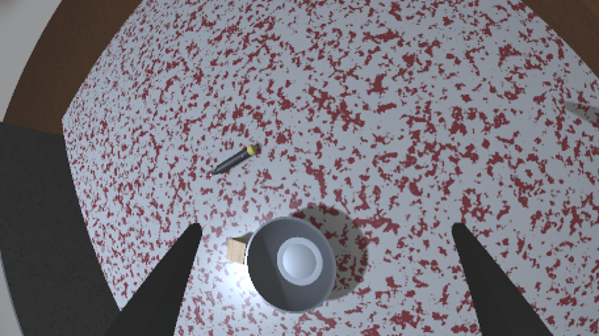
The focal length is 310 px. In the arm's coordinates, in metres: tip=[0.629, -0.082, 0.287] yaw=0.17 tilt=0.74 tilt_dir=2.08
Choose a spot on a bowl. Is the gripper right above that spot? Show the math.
Bowl: pixel (291, 265)
Spot straight below the gripper: (393, 212)
Error right in the image ≈ -0.136 m
Error up in the image ≈ -0.072 m
Image right, in the arm's axes = (cos(yaw), sin(yaw)) = (cos(0.17), sin(0.17)) = (0.986, 0.169)
Image up, in the arm's axes = (-sin(yaw), cos(yaw)) = (-0.169, 0.986)
Move = error right · image right + error up · image up = -0.136 · (0.986, 0.169) + (-0.072) · (-0.169, 0.986) = (-0.122, -0.094) m
New position = tip + move = (0.629, -0.082) + (-0.122, -0.094) = (0.507, -0.176) m
Length of the move = √((-0.122)² + (-0.094)²) = 0.154 m
Lined up (within 0.02 m)? 0.154 ≥ 0.02, so no
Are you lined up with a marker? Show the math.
Marker: pixel (234, 160)
Spot straight below the gripper: (393, 212)
Error right in the image ≈ -0.222 m
Error up in the image ≈ 0.074 m
Image right, in the arm's axes = (cos(yaw), sin(yaw)) = (cos(0.17), sin(0.17)) = (0.986, 0.169)
Image up, in the arm's axes = (-sin(yaw), cos(yaw)) = (-0.169, 0.986)
Move = error right · image right + error up · image up = -0.222 · (0.986, 0.169) + 0.074 · (-0.169, 0.986) = (-0.231, 0.035) m
New position = tip + move = (0.629, -0.082) + (-0.231, 0.035) = (0.398, -0.047) m
Length of the move = √((-0.231)² + 0.035²) = 0.234 m
Lined up (within 0.02 m)? 0.234 ≥ 0.02, so no
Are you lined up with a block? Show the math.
Block: pixel (236, 250)
Spot straight below the gripper: (393, 212)
Error right in the image ≈ -0.206 m
Error up in the image ≈ -0.052 m
Image right, in the arm's axes = (cos(yaw), sin(yaw)) = (cos(0.17), sin(0.17)) = (0.986, 0.169)
Image up, in the arm's axes = (-sin(yaw), cos(yaw)) = (-0.169, 0.986)
Move = error right · image right + error up · image up = -0.206 · (0.986, 0.169) + (-0.052) · (-0.169, 0.986) = (-0.194, -0.086) m
New position = tip + move = (0.629, -0.082) + (-0.194, -0.086) = (0.435, -0.168) m
Length of the move = √((-0.194)² + (-0.086)²) = 0.212 m
Lined up (within 0.02 m)? 0.212 ≥ 0.02, so no
